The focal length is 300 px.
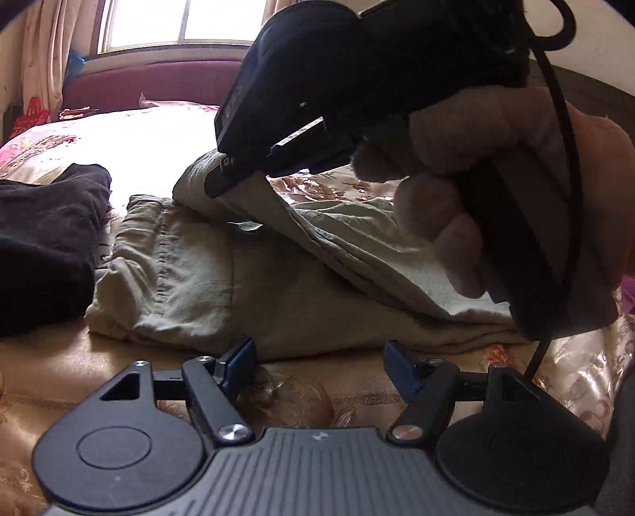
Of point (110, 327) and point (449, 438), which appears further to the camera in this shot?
point (110, 327)

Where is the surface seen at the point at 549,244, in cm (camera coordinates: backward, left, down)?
(-6.8, -6.9, -0.9)

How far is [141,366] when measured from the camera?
0.275ft

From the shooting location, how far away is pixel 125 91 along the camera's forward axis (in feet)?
4.844

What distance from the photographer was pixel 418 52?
7.2 cm

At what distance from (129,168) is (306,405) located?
1.589 ft

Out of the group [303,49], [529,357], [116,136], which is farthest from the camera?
[116,136]

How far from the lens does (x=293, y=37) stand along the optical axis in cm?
6.8

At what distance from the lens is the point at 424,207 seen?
0.096 meters

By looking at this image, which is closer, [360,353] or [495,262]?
[495,262]

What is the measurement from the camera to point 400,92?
0.277ft

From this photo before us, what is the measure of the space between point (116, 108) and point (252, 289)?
7.428 ft

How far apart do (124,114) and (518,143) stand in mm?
1300

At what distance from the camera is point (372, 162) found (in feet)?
0.392

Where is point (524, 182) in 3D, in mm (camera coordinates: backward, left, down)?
(-72, -64, -29)

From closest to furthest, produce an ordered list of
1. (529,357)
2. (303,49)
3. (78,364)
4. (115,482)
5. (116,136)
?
(115,482), (303,49), (78,364), (529,357), (116,136)

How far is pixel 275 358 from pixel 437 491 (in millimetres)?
127

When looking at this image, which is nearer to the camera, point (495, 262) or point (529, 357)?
point (495, 262)

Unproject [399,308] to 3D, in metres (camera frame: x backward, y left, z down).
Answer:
(-0.188, -0.053, 0.022)

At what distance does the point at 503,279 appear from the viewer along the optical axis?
3.60 inches

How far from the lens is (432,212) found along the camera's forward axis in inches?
3.77

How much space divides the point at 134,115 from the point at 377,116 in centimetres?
119.7

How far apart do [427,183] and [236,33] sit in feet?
8.656
